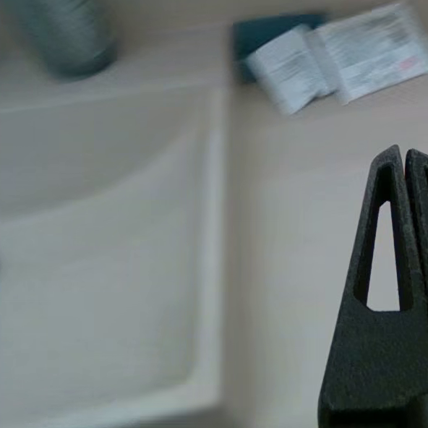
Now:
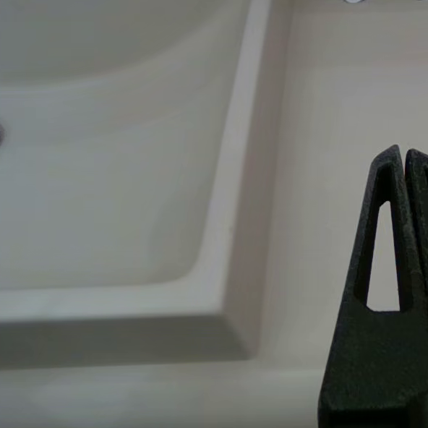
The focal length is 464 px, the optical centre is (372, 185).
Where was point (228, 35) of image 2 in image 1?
[190, 156]
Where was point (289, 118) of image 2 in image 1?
[251, 224]
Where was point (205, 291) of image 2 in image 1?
[203, 389]
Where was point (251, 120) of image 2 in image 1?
[221, 239]
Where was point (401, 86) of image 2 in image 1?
[341, 183]
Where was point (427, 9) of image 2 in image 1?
[355, 110]
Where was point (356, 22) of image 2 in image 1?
[298, 129]
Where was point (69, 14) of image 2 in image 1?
[48, 154]
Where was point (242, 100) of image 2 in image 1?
[212, 223]
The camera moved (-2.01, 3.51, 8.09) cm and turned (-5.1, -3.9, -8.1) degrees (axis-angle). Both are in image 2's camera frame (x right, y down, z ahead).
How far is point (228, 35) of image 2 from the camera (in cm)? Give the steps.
Match in image 1: (190, 156)
Lens distortion: small
Corrected for the turn = (190, 156) rotated by (5.1, 3.9, 8.1) degrees = (232, 93)
Disparity in y = 93 - 35 = 58 px
Pixels from centre = 93 - 185 = -92 px
Depth = (focal length * move down - pixels from centre * move ahead) / disparity = (464 * 3.51 - (-92) * 8.09) / 58 = (1628.64 - (-744.28)) / 58 = 2372.92 / 58 = 40.9 cm
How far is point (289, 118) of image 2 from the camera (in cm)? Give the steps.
Match in image 1: (251, 224)
Lens distortion: small
Corrected for the turn = (251, 224) rotated by (5.1, 3.9, 8.1) degrees = (283, 168)
Disparity in y = 168 - 118 = 50 px
Pixels from centre = 168 - 185 = -17 px
Depth = (focal length * move down - pixels from centre * move ahead) / disparity = (464 * 3.51 - (-17) * 8.09) / 50 = (1628.64 - (-137.53)) / 50 = 1766.17 / 50 = 35.3 cm
